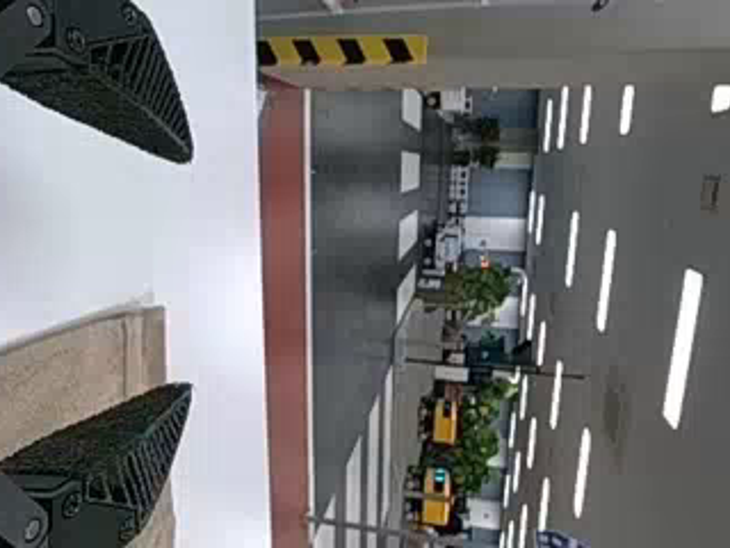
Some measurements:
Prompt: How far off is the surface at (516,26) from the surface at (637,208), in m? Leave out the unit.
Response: 4.07

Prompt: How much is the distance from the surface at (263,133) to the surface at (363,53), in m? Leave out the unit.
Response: 0.71

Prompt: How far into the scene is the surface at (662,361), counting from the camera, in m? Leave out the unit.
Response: 4.20

